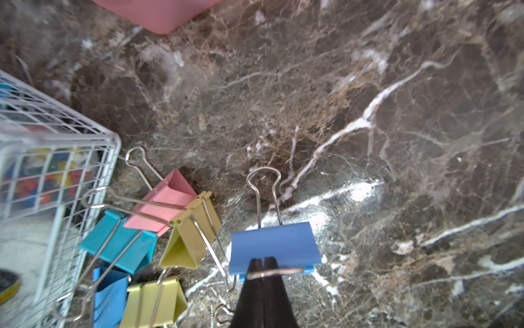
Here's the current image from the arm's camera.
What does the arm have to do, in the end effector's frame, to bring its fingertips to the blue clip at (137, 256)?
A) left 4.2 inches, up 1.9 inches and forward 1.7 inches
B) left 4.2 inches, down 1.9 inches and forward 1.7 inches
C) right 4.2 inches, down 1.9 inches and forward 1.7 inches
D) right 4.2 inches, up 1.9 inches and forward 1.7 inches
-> B) left 4.2 inches, down 1.9 inches and forward 1.7 inches
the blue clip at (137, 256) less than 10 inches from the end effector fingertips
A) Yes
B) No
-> A) Yes
